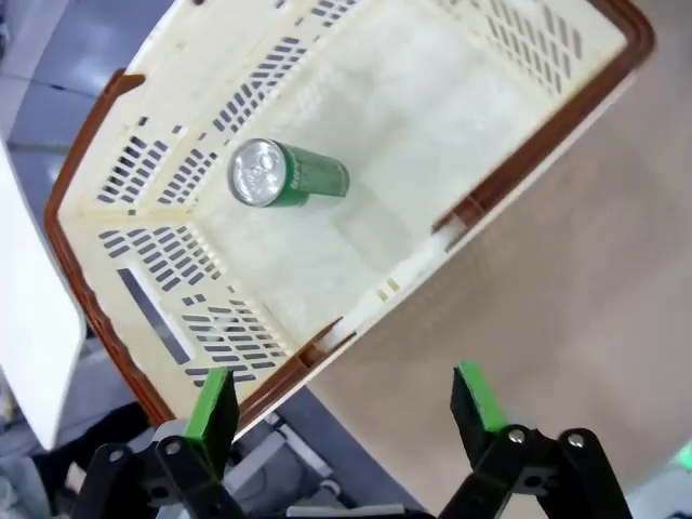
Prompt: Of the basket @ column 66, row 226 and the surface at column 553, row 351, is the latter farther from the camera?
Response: yes

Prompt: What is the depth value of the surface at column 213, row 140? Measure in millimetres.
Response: roughly 378 mm

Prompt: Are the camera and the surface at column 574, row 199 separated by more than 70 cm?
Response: no

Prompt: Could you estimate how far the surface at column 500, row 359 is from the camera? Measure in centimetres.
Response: roughly 35.7 cm

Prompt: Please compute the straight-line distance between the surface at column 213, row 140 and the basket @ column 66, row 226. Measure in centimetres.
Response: roughly 17.3 cm

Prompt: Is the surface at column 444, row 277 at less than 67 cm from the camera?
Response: yes

